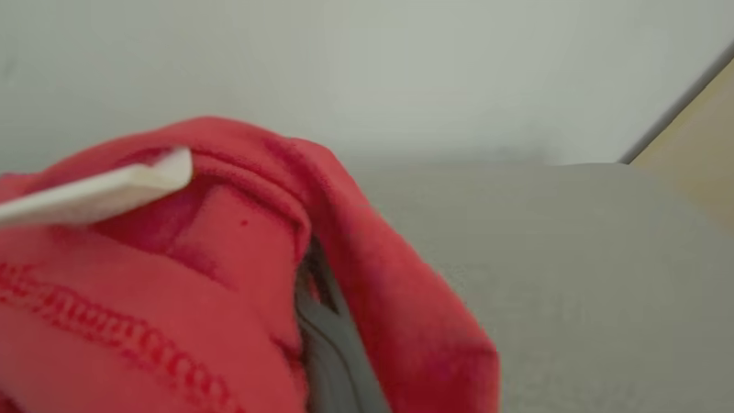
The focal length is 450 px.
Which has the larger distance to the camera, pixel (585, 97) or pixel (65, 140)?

Pixel (585, 97)

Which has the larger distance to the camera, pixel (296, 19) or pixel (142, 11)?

Pixel (296, 19)

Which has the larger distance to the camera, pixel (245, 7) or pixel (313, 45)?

Pixel (313, 45)

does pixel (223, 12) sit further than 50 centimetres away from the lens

No

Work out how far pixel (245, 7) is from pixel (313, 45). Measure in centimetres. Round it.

7 centimetres

